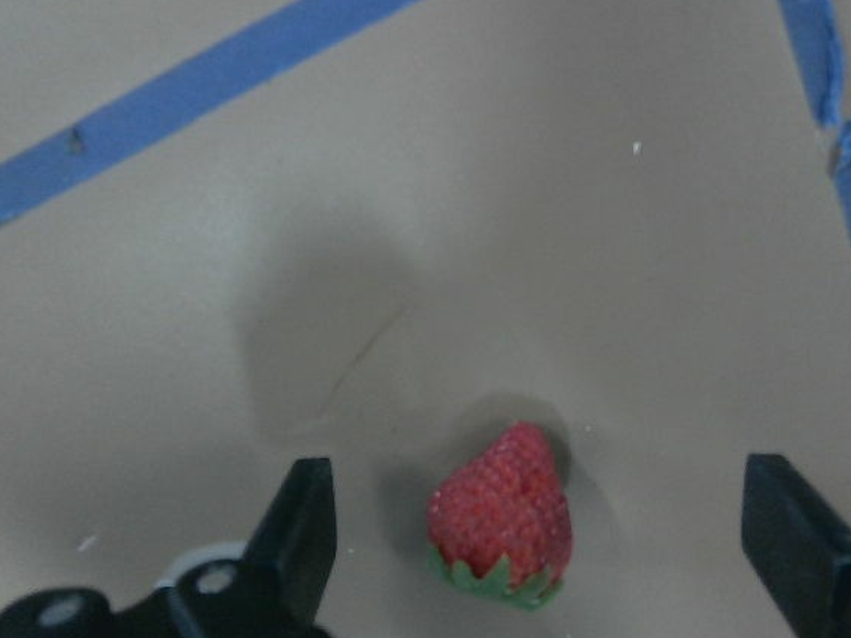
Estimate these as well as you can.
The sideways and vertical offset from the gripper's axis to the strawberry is 0.9 centimetres left and 0.1 centimetres down.
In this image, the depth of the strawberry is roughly 14.0 centimetres.
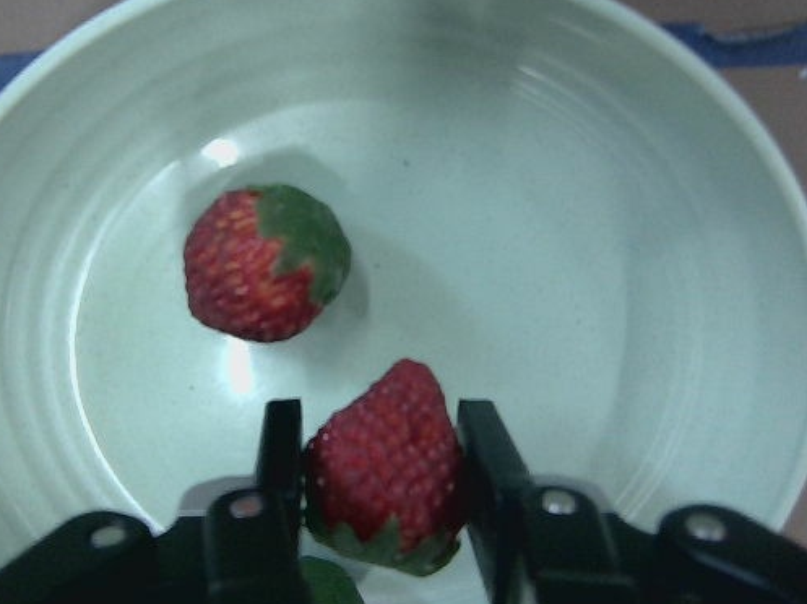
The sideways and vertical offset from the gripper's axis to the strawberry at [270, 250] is 2.2 centimetres left and 4.3 centimetres up.
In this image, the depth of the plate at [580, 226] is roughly 16.2 centimetres.
